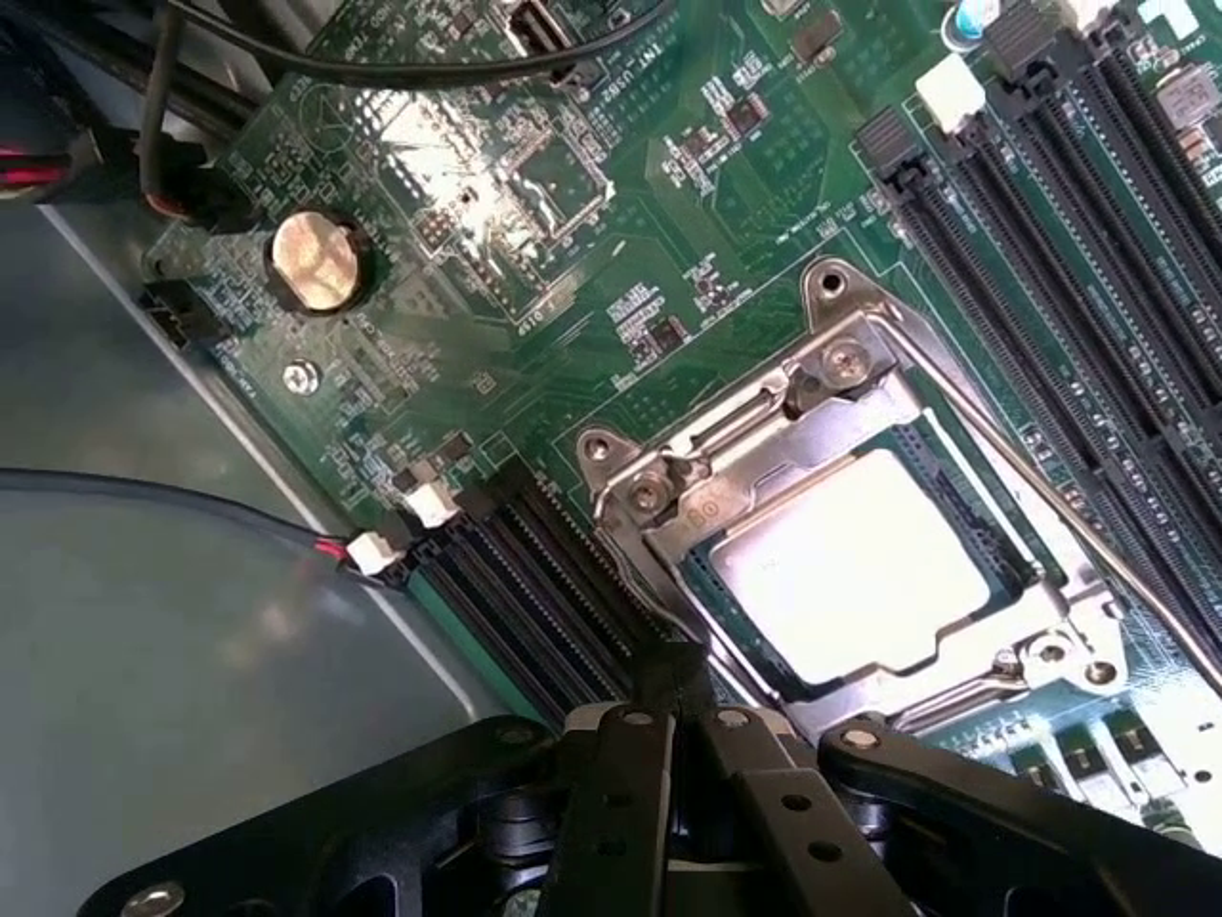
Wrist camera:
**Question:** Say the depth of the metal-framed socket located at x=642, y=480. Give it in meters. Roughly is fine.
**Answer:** The depth is 0.15 meters.

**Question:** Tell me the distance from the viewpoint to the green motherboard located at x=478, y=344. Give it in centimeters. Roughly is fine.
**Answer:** I'd say 16 centimeters.

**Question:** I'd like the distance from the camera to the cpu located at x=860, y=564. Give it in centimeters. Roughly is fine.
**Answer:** 15 centimeters, roughly.

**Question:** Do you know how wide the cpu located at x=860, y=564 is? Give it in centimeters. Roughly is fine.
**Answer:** That'd be about 4 centimeters.

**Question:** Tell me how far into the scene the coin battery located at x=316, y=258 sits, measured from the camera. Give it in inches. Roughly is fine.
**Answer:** About 6 inches.

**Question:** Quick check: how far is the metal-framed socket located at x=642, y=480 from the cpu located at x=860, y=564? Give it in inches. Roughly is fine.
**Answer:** Close to 2 inches.

